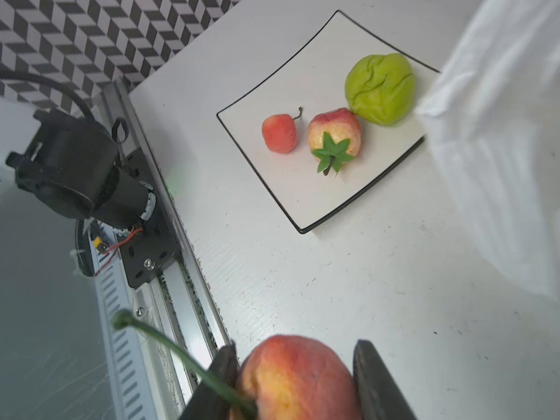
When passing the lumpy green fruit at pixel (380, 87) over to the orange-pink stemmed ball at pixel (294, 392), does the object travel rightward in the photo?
No
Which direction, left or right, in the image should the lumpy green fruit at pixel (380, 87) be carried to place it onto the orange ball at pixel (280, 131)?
Left
